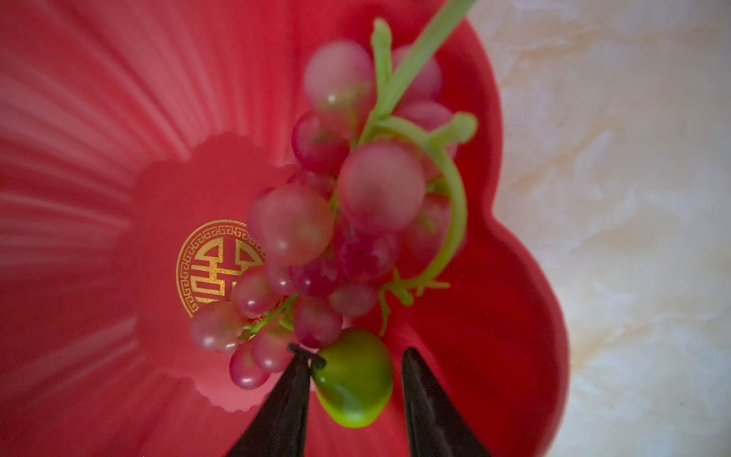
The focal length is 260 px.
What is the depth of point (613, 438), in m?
0.119
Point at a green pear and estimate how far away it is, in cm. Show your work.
Pixel: (354, 380)
Endpoints: (328, 345), (382, 410)
Apparent size = √((382 - 328)² + (410 - 345)²) = 85 px
True size ≈ 2.9 cm
Depth = focal length · true size / apparent size = 260 · 2.9 / 85 = 8.9 cm
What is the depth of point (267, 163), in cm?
12.3
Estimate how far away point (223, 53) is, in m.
0.096
